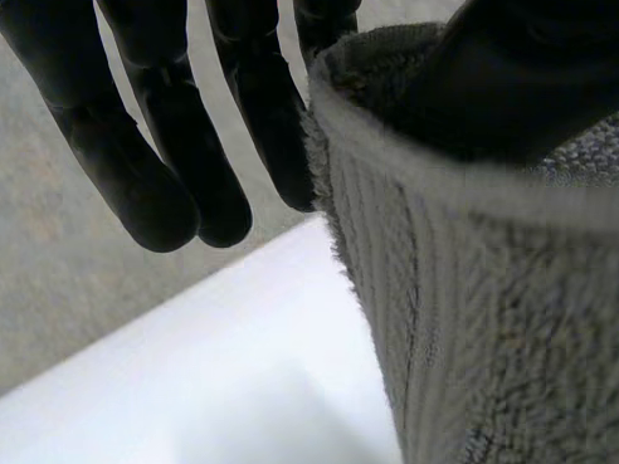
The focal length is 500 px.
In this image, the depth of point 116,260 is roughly 580mm.
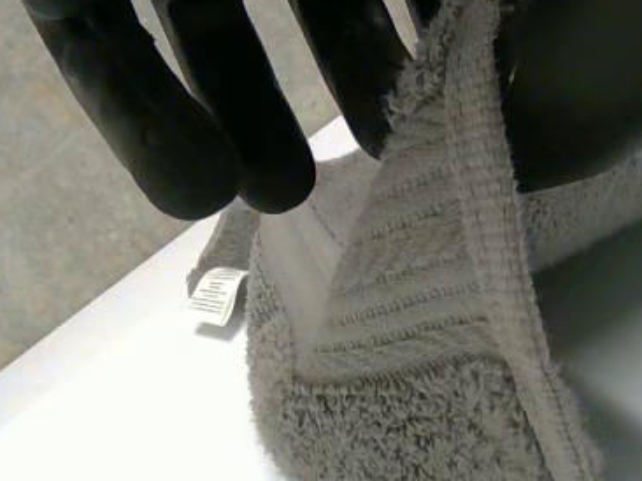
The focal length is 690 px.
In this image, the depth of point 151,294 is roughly 531mm.
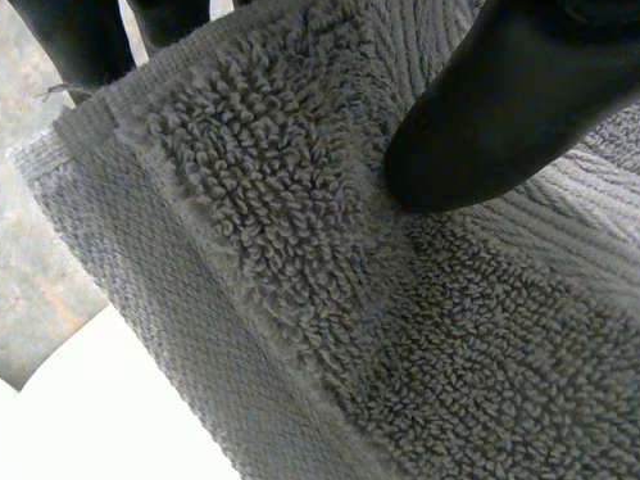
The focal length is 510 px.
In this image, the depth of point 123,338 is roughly 438mm.
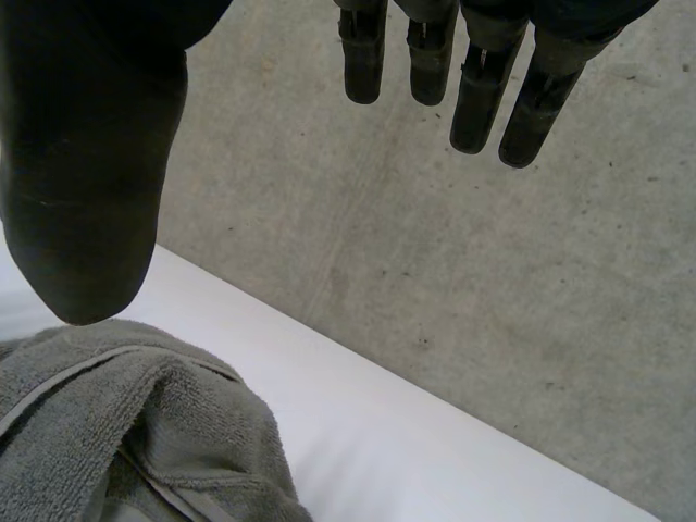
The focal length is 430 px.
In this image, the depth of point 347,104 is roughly 740mm.
